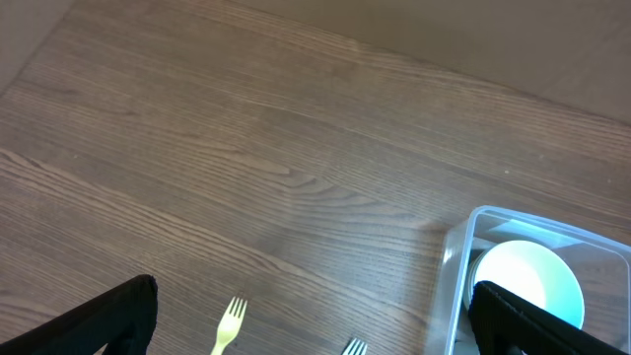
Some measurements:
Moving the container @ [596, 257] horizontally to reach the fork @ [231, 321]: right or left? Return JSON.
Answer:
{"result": "left"}
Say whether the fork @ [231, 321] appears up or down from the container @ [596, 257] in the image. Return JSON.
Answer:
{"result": "down"}
